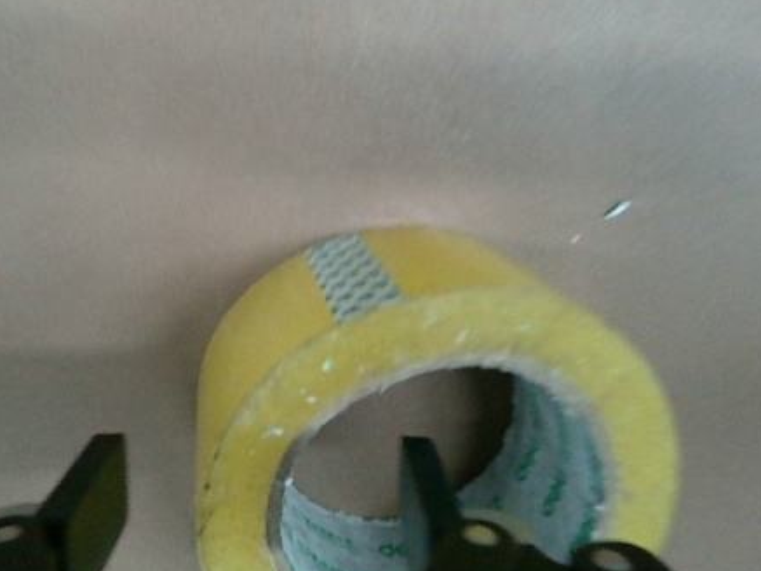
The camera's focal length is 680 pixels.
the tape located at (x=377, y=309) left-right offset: Right by 0.024 meters
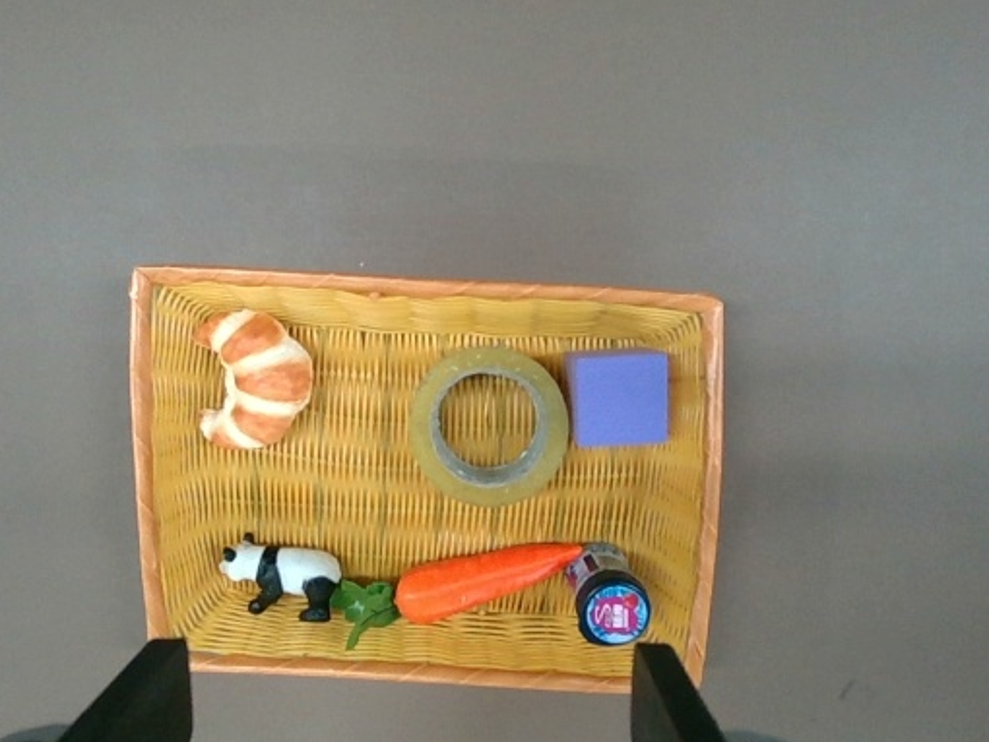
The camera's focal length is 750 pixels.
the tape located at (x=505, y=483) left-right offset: Right by 0.042 meters
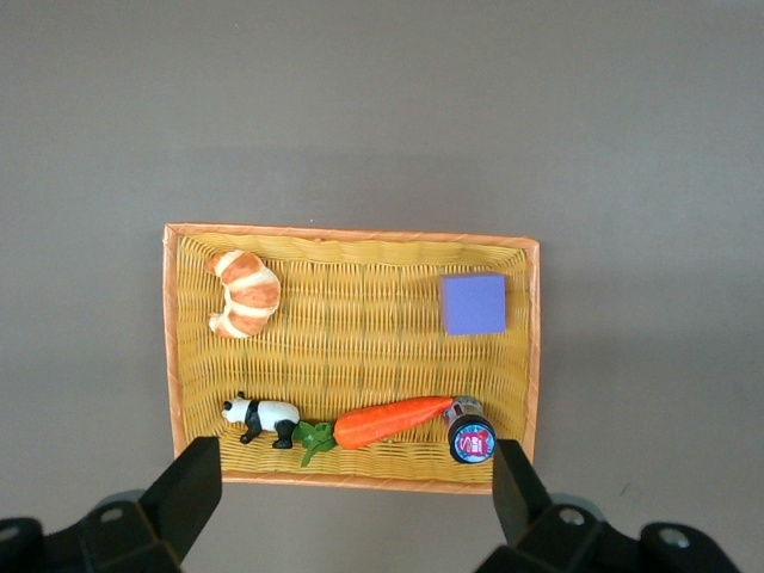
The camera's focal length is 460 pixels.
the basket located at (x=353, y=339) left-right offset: Left by 0.028 meters
